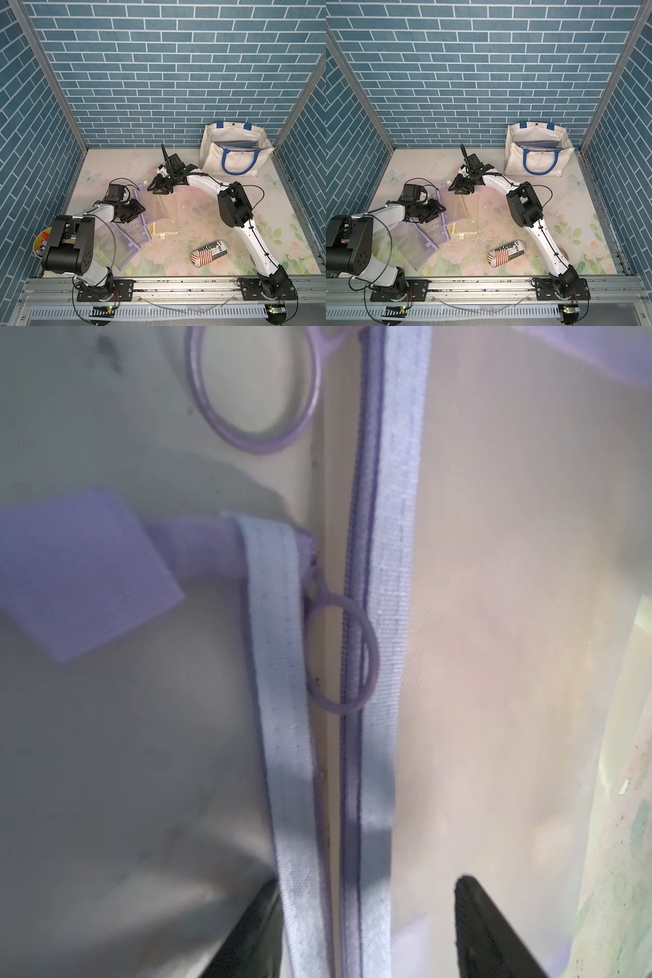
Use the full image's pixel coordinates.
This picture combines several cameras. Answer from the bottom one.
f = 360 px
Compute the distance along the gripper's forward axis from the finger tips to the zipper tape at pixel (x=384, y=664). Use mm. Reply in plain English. To be level with the zipper tape at pixel (x=384, y=664), the gripper must still advance 18 millimetres.
